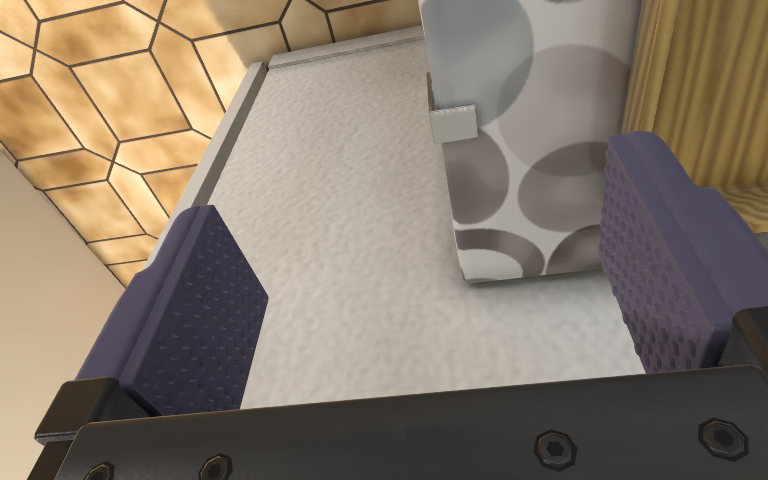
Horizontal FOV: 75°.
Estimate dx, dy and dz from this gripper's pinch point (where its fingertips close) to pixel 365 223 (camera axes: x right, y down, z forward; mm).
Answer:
(-32, -19, 524)

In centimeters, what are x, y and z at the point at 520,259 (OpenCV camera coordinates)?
(13.7, 2.0, 50.2)

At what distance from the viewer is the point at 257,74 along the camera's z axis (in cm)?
111.1

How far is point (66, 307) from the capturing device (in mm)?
1475

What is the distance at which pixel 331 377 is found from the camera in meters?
0.494

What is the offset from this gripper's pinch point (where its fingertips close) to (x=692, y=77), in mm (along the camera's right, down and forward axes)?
(217, -115, 231)

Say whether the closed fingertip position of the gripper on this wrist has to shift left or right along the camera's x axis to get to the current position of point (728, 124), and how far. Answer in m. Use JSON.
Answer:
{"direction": "right", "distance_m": 0.260}

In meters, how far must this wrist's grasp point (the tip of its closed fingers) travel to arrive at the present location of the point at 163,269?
0.061

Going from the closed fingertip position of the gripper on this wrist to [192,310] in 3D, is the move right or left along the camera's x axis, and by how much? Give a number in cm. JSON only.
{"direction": "left", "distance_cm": 5.0}

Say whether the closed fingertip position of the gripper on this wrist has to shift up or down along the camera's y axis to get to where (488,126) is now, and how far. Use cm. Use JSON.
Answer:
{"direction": "up", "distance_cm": 8.8}

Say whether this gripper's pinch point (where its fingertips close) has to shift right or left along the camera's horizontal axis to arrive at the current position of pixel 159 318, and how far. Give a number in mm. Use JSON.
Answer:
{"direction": "left", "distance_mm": 52}

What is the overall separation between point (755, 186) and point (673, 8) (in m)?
0.221

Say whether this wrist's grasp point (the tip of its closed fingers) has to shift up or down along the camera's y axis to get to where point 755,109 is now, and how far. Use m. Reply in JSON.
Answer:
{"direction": "up", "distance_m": 0.096}

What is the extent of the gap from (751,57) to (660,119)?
0.067 meters

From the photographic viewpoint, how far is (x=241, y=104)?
1.008m

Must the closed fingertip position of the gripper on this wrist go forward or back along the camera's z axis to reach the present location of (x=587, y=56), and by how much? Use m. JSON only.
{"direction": "forward", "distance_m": 0.228}

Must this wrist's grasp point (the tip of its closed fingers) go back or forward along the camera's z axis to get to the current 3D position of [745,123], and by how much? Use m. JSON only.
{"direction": "forward", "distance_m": 0.255}

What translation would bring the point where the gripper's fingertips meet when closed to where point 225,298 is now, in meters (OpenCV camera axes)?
(-0.047, 0.018, -0.005)

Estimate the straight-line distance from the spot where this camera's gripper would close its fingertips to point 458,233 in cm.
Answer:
35.8
